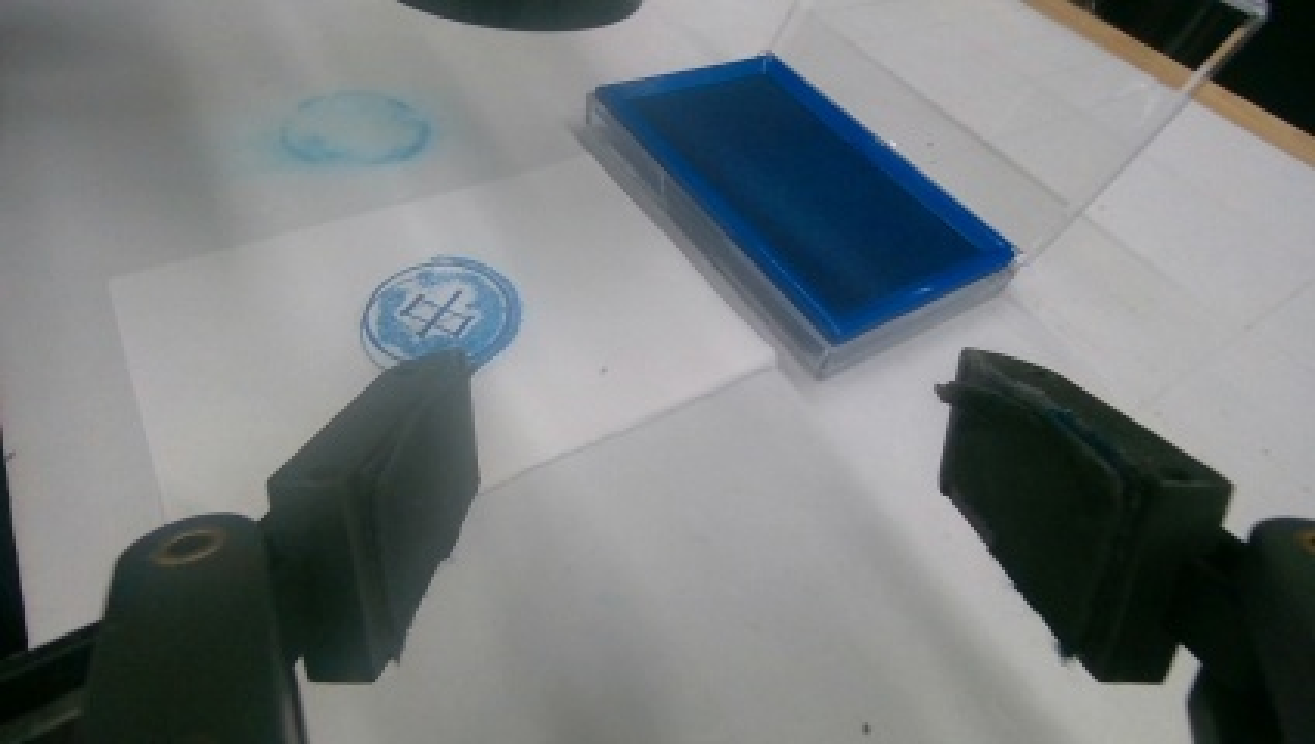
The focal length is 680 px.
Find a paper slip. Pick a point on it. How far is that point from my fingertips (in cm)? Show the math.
Where the fingertips would meet: pixel (709, 410), depth ≈ 11.2 cm
Paper slip: pixel (311, 364), depth ≈ 17.1 cm
Ahead = object depth - fingertip depth = 17.1 - 11.2 = 5.9 cm
Right of the fingertips ≈ -9.6 cm
Down from the fingertips ≈ -0.8 cm
Total distance = sqrt(ahead^2 + right^2 + down^2) = sqrt(5.9^2 + (-9.6)^2 + (-0.8)^2) = 11.3 cm
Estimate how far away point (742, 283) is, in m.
0.204
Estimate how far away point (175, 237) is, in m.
0.191
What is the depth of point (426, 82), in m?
0.256
